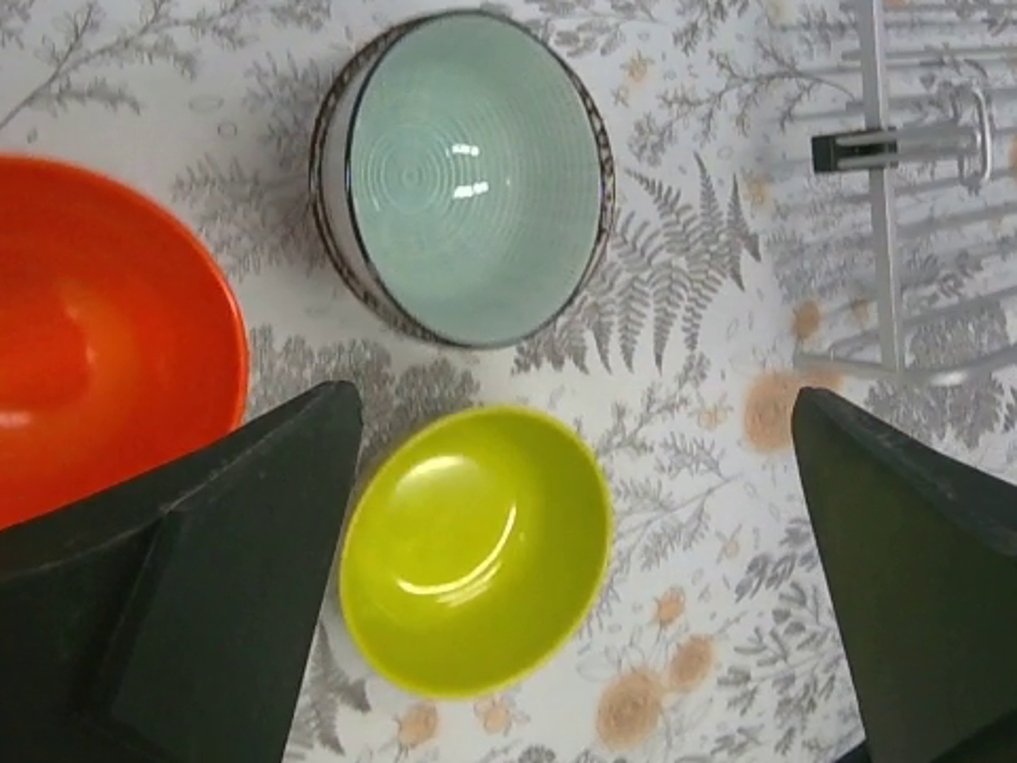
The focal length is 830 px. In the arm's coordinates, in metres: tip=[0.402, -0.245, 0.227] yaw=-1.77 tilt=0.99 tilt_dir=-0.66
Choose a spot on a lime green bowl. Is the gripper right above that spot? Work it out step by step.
Lime green bowl: at (474, 559)
Going straight down, the gripper lands at: (286, 335)
Offset right in the image ~ 0.077 m
Offset up in the image ~ -0.100 m
Image right, in the arm's axes = (cos(yaw), sin(yaw)) = (cos(-1.77), sin(-1.77)) = (-0.198, -0.980)
Image up, in the arm's axes = (-sin(yaw), cos(yaw)) = (0.980, -0.198)
Move = offset right * image right + offset up * image up = 0.077 * (-0.198, -0.980) + (-0.100) * (0.980, -0.198) = (-0.113, -0.056) m
New position = tip + move = (0.402, -0.245) + (-0.113, -0.056) = (0.289, -0.301) m
Distance to move = sqrt((-0.113)**2 + (-0.056)**2) = 0.126 m
Lined up (within 0.02 m)? 0.126 >= 0.02, so no
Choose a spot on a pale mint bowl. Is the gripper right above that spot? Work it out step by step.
Pale mint bowl: at (459, 146)
Going straight down, the gripper lands at: (286, 335)
Offset right in the image ~ 0.049 m
Offset up in the image ~ 0.070 m
Image right, in the arm's axes = (cos(yaw), sin(yaw)) = (cos(-1.77), sin(-1.77)) = (-0.198, -0.980)
Image up, in the arm's axes = (-sin(yaw), cos(yaw)) = (0.980, -0.198)
Move = offset right * image right + offset up * image up = 0.049 * (-0.198, -0.980) + 0.070 * (0.980, -0.198) = (0.059, -0.062) m
New position = tip + move = (0.402, -0.245) + (0.059, -0.062) = (0.461, -0.307) m
Distance to move = sqrt(0.059**2 + (-0.062)**2) = 0.086 m
Lined up (within 0.02 m)? 0.086 >= 0.02, so no
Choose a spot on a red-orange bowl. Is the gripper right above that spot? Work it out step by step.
Red-orange bowl: at (83, 332)
Going straight down, the gripper lands at: (286, 335)
Offset right in the image ~ -0.071 m
Offset up in the image ~ 0.006 m
Image right, in the arm's axes = (cos(yaw), sin(yaw)) = (cos(-1.77), sin(-1.77)) = (-0.198, -0.980)
Image up, in the arm's axes = (-sin(yaw), cos(yaw)) = (0.980, -0.198)
Move = offset right * image right + offset up * image up = -0.071 * (-0.198, -0.980) + 0.006 * (0.980, -0.198) = (0.020, 0.068) m
New position = tip + move = (0.402, -0.245) + (0.020, 0.068) = (0.422, -0.177) m
Distance to move = sqrt(0.020**2 + 0.068**2) = 0.071 m
Lined up (within 0.02 m)? 0.071 >= 0.02, so no
